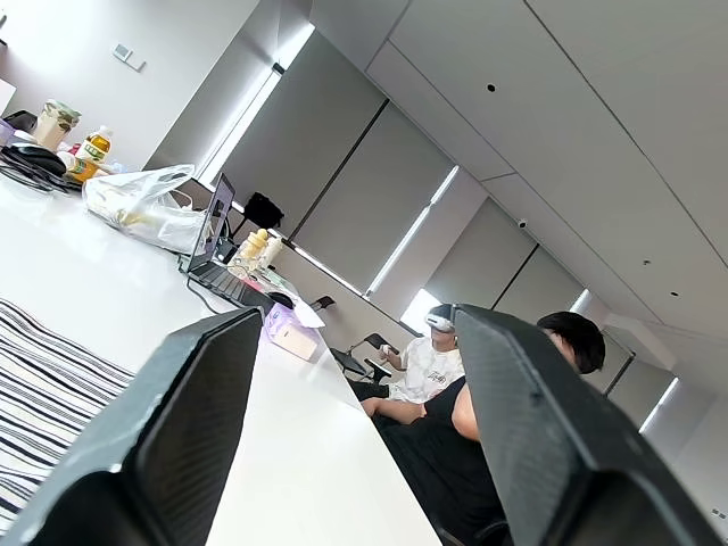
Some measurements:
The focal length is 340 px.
Input: How far into the scene is the surface at [421, 424], counting from the camera?
A. 164 cm
B. 111 cm
Output: B
Input: I want to know how far the surface at [589, 506] is from the surface at [462, 446].
A. 199 cm
B. 55 cm
C. 379 cm
D. 105 cm
Output: D
Input: I need to know: is the surface at [145, 65] over 100 cm from the camera?
A. No
B. Yes
Output: B
Input: How far off is the surface at [83, 330] from the surface at [497, 344]?
A. 24 cm
B. 42 cm
Output: B
